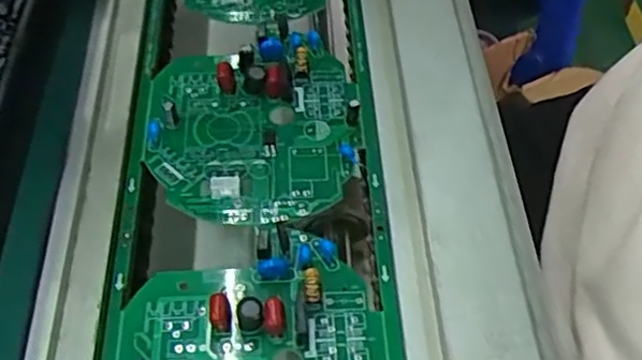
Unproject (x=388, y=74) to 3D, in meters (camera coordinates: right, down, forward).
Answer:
(0.028, -0.044, 0.275)

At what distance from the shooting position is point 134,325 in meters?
0.214

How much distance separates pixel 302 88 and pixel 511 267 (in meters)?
0.113

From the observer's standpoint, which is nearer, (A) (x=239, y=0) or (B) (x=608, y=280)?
(B) (x=608, y=280)

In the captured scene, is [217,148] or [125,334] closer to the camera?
[125,334]

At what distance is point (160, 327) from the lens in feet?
0.702

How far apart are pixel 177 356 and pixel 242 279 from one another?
33 mm

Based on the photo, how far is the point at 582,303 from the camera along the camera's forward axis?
282 mm

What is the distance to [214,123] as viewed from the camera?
10.28 inches

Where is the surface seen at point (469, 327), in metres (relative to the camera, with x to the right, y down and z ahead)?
(0.046, 0.046, 0.206)

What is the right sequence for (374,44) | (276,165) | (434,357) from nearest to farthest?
(434,357) < (276,165) < (374,44)

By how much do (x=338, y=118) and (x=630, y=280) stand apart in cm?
13.4

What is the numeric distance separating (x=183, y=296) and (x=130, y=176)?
0.177 feet

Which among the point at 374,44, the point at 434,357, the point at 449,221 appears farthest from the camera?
the point at 374,44

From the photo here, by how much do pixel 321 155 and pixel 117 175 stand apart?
0.076 metres

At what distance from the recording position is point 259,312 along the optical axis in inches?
8.14

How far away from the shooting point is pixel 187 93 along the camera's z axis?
27.0cm

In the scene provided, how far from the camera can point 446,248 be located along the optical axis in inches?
8.69

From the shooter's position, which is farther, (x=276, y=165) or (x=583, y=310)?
(x=583, y=310)

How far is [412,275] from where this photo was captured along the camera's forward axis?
21.9cm

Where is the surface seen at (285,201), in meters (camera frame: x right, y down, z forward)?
(-0.013, 0.008, 0.243)

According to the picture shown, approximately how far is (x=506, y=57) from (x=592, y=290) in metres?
0.758

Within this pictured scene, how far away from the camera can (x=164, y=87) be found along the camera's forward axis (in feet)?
0.892
